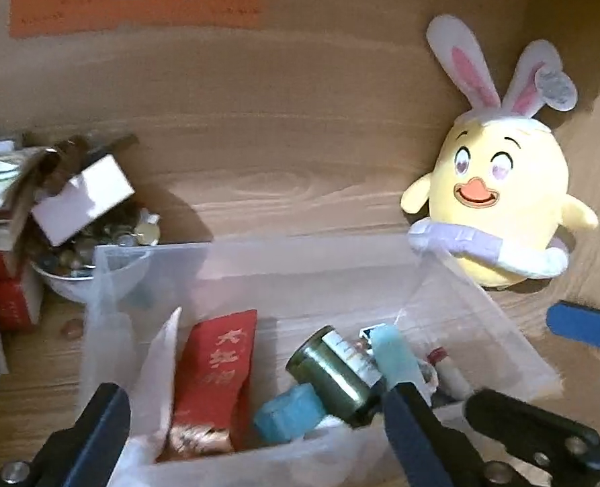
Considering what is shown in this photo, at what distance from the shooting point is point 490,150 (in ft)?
1.17

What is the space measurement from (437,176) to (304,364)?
0.27 m

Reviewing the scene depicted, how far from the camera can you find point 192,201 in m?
0.38

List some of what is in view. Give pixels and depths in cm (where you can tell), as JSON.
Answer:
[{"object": "dark green bottle", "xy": [334, 378], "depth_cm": 23.0}, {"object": "clear plastic box", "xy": [324, 264]}, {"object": "red packet", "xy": [215, 378], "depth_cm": 23.3}, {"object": "yellow plush chick", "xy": [492, 197], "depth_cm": 35.3}, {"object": "blue tape roll", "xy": [287, 418], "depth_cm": 21.0}]

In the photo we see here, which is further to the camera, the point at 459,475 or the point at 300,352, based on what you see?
the point at 300,352

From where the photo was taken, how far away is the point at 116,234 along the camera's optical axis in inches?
11.41

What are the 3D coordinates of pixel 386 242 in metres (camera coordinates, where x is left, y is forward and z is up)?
(-0.068, 0.320, 0.001)

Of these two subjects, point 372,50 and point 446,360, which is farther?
point 372,50

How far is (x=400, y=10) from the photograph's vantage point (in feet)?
1.16

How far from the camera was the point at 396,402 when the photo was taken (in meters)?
0.10

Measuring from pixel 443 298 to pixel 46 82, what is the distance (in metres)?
0.36

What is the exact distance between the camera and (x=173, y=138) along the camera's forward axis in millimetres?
341

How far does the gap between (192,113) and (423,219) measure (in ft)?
0.87

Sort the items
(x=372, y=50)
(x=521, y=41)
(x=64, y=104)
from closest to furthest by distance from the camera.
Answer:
(x=64, y=104) < (x=372, y=50) < (x=521, y=41)

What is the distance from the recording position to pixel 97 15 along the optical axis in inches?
10.23

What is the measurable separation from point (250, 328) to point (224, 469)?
131 millimetres

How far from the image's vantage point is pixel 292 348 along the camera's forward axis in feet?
1.00

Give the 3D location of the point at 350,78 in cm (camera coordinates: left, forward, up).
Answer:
(-5.1, 37.5, 16.0)
